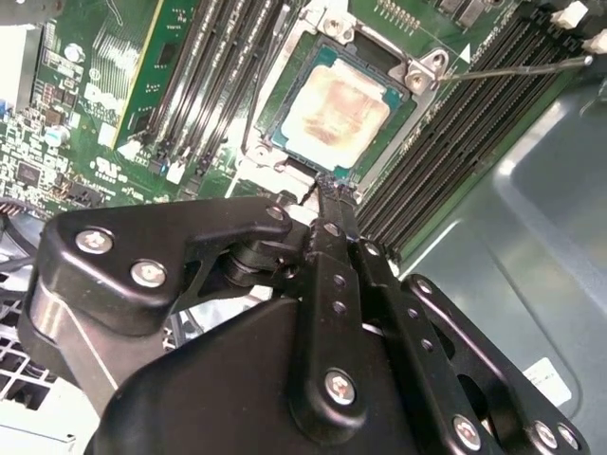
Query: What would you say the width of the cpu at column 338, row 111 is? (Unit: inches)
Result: 1.7 in
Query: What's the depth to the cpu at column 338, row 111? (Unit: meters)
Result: 0.181 m
